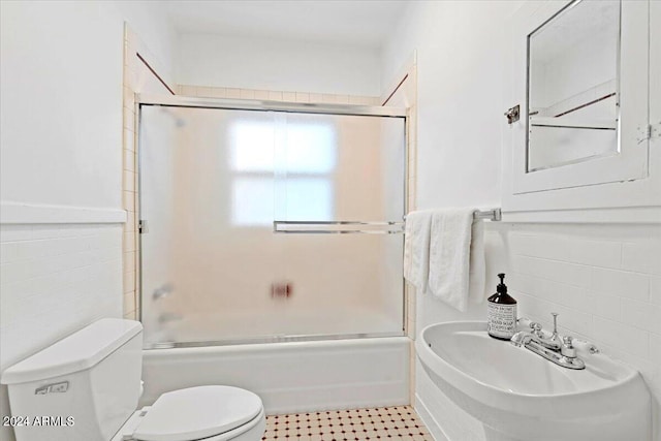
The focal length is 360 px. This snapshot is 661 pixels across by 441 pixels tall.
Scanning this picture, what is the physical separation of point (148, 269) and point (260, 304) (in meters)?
0.67

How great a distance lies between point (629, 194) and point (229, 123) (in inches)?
74.7

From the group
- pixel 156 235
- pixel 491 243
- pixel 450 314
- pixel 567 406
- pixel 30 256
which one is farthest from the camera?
pixel 156 235

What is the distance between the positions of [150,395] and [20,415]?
105 centimetres

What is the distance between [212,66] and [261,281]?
1.83 m

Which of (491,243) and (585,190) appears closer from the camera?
(585,190)

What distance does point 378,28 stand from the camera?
270 cm

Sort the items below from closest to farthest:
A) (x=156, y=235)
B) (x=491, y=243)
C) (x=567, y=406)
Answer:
(x=567, y=406), (x=491, y=243), (x=156, y=235)

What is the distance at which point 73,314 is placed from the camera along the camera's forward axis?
1401mm

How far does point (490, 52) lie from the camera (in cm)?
142

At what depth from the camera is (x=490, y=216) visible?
4.40ft

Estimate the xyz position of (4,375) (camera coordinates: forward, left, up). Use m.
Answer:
(1.03, 0.93, -0.44)

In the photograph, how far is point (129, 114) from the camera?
196 cm

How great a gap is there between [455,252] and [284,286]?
110cm

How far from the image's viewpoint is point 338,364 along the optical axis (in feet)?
7.19

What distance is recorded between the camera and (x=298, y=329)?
2.20 m

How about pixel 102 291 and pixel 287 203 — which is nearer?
pixel 102 291

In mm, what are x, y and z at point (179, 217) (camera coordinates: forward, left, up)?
(2084, 878, 18)

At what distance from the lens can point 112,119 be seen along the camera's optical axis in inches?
69.7

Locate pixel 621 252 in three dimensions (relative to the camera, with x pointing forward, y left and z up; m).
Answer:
(0.86, -0.70, -0.08)

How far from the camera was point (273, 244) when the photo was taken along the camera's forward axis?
85.3 inches

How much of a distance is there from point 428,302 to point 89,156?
1.80 meters

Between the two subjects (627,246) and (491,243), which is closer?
(627,246)
